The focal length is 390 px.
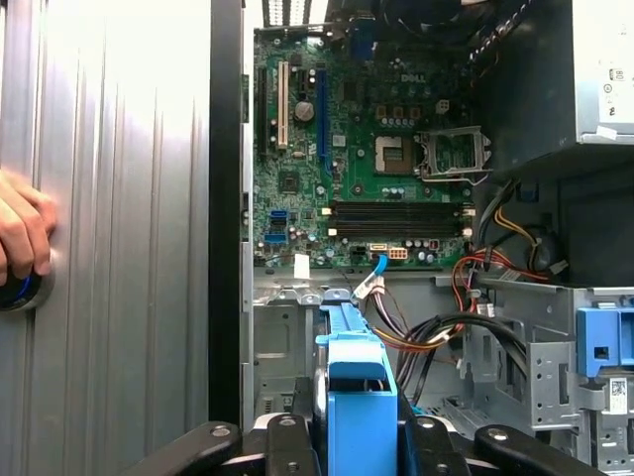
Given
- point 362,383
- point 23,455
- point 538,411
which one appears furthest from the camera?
point 23,455

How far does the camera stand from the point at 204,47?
422mm

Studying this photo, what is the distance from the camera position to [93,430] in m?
0.401

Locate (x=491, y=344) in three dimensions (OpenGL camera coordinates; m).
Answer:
(0.169, -0.098, -0.377)

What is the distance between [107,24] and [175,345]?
0.346 metres

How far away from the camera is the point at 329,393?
119mm

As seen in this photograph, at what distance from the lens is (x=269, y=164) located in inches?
16.04

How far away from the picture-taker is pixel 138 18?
411 millimetres

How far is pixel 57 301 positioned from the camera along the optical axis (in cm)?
40.2

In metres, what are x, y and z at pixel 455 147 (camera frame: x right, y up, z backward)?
(0.150, 0.104, -0.424)

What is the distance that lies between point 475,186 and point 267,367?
301 millimetres

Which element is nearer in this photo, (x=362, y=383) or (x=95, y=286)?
(x=362, y=383)

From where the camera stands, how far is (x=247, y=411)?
0.816 feet

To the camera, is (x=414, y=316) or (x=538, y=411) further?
(x=414, y=316)

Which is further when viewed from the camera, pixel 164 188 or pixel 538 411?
pixel 164 188

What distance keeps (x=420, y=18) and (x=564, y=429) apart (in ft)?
1.159

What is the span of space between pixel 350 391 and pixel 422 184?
0.335 m

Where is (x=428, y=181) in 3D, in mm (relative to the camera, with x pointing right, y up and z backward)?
(120, 65, -423)

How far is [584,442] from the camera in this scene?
276mm

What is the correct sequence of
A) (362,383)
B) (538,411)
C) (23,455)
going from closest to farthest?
1. (362,383)
2. (538,411)
3. (23,455)

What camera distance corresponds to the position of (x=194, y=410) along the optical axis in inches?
16.20

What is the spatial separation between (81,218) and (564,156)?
0.460 meters

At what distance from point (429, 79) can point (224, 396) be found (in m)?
0.374
